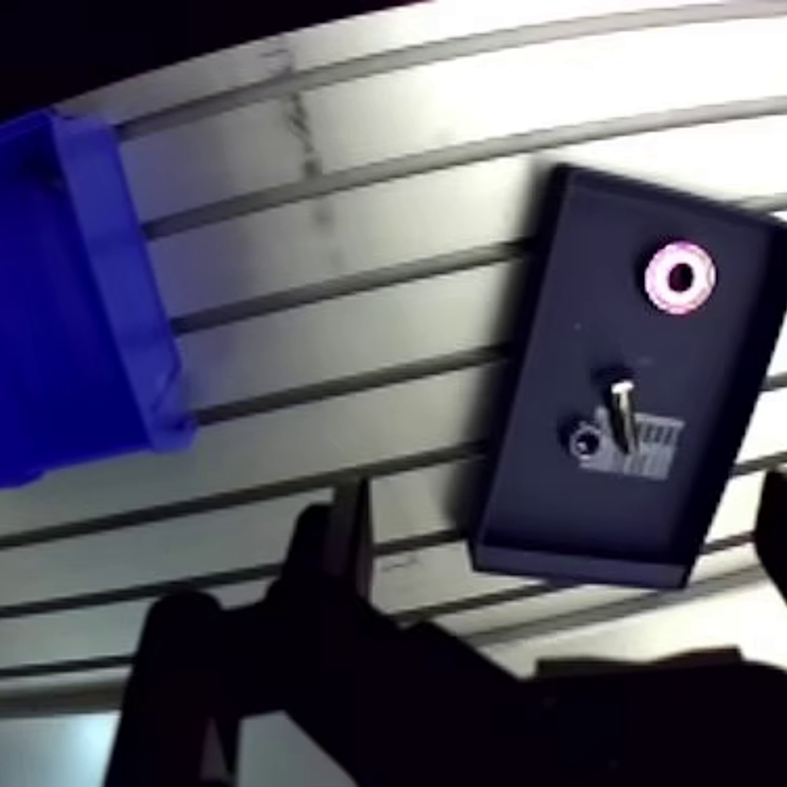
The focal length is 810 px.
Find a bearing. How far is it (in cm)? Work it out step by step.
Pixel: (677, 275)
Opposite edges: (663, 311), (696, 245)
Span in pixels = sqrt((696 - 663)^2 + (311 - 245)^2) = 74 px
Physical span ≈ 3.6 cm
Distance from the camera = focal length * physical span / span in pixels = 810 * 3.6 / 74 = 39.4 cm
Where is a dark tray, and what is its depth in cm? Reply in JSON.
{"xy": [589, 549], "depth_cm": 43.4}
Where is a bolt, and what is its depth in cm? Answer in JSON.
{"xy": [616, 398], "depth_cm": 39.4}
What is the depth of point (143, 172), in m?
0.351
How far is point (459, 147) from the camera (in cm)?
36.3
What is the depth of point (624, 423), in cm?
40.0
